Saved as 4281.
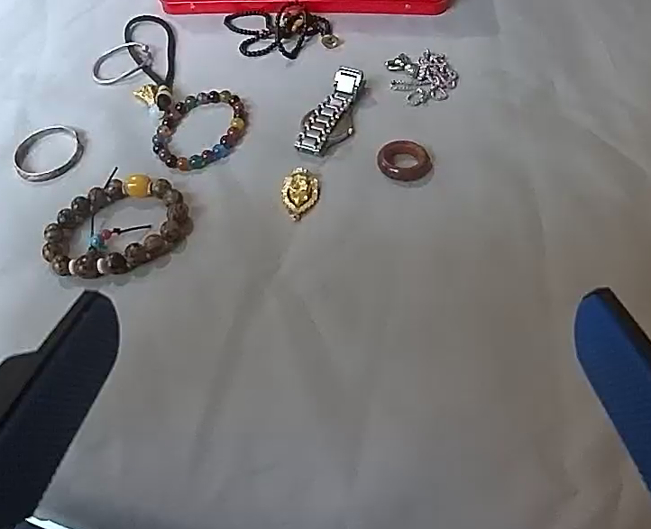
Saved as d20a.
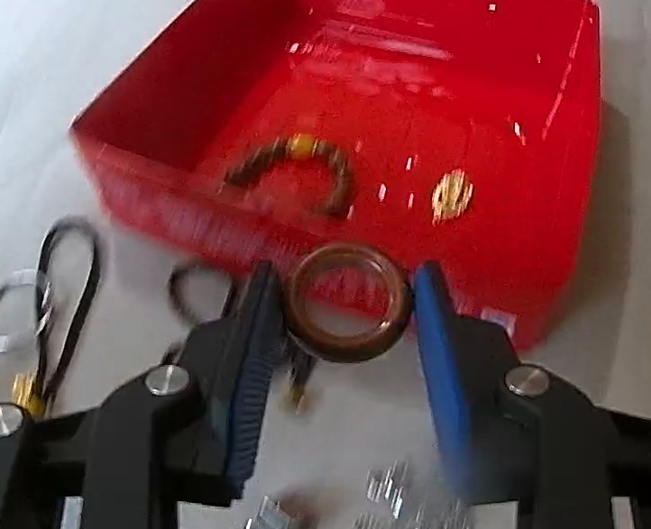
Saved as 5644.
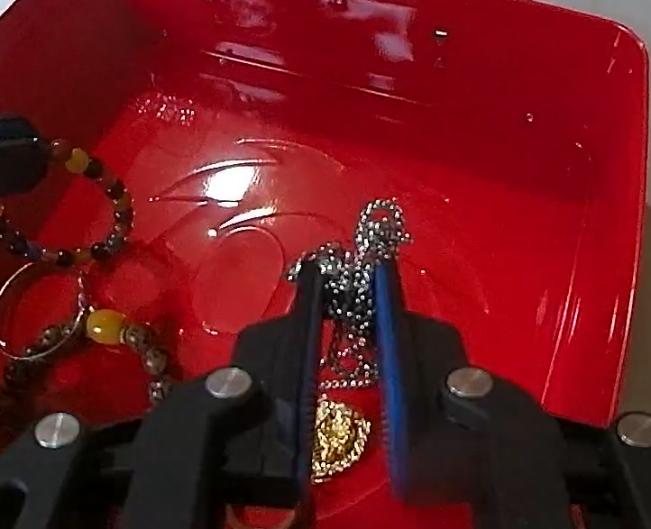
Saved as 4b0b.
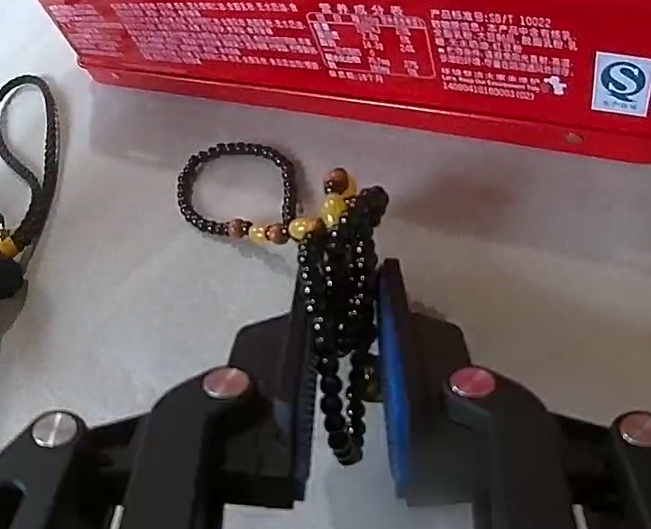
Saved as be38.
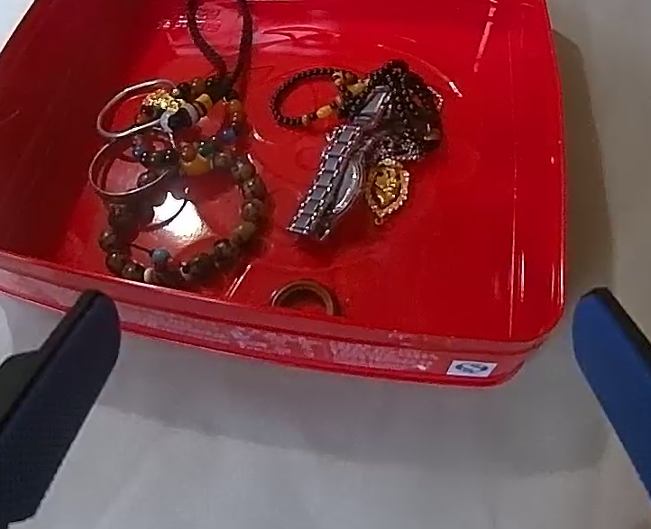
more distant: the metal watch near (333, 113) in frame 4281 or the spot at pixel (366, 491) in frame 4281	The metal watch near (333, 113) in frame 4281
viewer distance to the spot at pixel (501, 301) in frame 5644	7 inches
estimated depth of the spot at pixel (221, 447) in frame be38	8 inches
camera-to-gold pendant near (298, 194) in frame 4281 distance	12 inches
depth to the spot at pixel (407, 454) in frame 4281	9 inches
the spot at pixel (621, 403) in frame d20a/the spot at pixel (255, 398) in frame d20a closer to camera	The spot at pixel (255, 398) in frame d20a
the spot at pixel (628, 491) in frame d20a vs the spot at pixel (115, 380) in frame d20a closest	The spot at pixel (628, 491) in frame d20a
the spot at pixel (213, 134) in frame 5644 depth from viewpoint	9 inches
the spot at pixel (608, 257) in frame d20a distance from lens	11 inches
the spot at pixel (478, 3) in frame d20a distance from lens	13 inches
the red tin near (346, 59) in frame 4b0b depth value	6 inches
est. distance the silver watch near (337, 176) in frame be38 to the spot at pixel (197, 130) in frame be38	3 inches
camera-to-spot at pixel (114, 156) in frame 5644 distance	9 inches
